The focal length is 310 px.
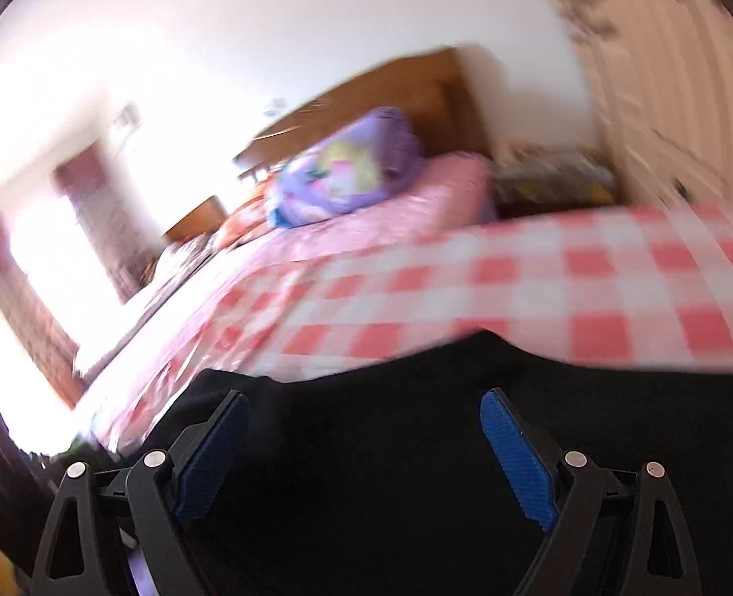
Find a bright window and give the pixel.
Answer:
(50, 259)

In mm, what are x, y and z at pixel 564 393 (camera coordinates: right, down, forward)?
(132, 62, 171)

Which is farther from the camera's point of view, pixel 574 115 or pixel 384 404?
pixel 574 115

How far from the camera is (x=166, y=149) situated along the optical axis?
2.522 m

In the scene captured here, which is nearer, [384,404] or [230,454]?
[230,454]

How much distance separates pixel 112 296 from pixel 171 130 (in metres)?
2.369

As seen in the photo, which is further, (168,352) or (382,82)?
(382,82)

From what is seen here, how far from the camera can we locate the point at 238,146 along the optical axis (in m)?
2.174

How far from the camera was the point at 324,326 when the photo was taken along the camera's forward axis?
42.7cm

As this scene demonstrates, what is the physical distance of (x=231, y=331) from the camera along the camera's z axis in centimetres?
56.9

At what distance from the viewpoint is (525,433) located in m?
0.078

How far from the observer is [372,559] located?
5.80 inches

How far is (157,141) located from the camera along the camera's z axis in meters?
2.509

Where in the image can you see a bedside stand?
[553,177]

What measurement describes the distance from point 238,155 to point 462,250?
7.624ft

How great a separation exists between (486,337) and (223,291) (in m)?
1.142

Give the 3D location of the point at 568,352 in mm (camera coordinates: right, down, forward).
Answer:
(169, 43, 221)

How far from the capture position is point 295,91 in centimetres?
169.4

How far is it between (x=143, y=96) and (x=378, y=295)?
363.0cm

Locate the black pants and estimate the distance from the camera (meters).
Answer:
[390, 482], 0.190 meters
